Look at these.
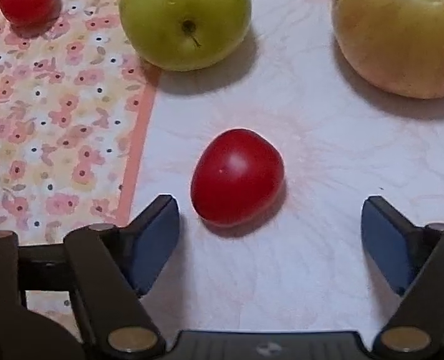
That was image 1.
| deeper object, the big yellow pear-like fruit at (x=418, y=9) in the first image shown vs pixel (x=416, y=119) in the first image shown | pixel (x=416, y=119) in the first image shown |
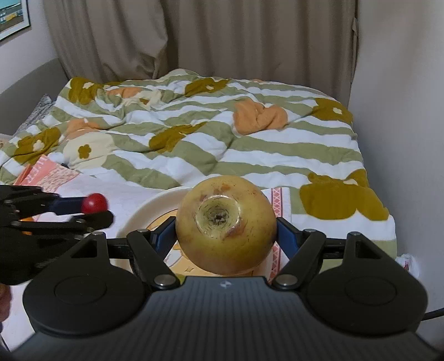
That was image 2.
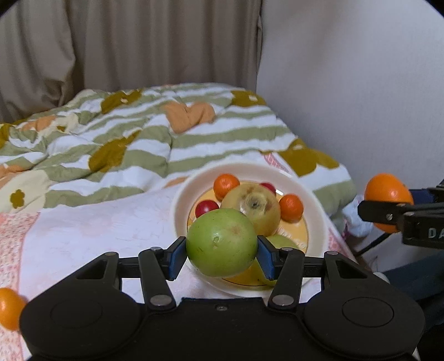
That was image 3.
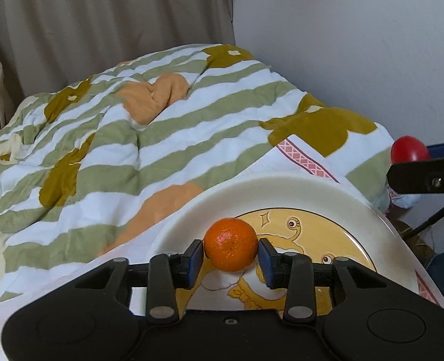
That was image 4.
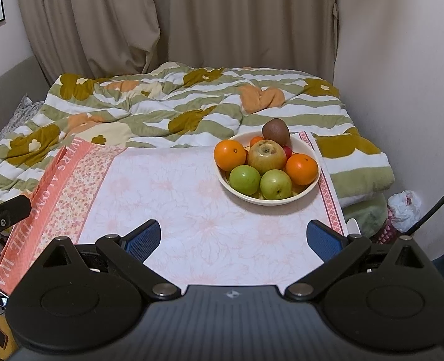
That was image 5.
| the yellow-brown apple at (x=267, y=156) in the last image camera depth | 397 millimetres |
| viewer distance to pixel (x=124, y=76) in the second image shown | 1210 millimetres |
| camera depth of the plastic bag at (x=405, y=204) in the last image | 643 millimetres |
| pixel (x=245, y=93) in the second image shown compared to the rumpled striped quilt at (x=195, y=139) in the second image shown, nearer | the rumpled striped quilt at (x=195, y=139) in the second image shown |
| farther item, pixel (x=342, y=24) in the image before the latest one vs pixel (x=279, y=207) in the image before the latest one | pixel (x=342, y=24) in the image before the latest one |
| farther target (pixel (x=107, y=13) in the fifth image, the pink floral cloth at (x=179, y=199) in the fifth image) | pixel (x=107, y=13) in the fifth image |
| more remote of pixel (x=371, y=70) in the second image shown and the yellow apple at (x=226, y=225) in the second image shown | pixel (x=371, y=70) in the second image shown |
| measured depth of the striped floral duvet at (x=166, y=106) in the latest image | 991 millimetres |
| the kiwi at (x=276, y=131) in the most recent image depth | 445 millimetres |
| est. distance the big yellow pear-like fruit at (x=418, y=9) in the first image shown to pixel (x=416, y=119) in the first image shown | 53 millimetres |
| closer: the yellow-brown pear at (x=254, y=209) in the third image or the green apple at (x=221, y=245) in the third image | the green apple |
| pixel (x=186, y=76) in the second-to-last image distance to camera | 686 millimetres |
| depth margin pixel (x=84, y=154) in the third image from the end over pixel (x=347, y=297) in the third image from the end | 536 millimetres |
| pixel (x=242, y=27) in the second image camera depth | 995 millimetres |
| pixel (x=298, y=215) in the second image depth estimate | 425 millimetres |
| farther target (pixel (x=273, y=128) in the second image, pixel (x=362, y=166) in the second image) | pixel (x=273, y=128) in the second image |
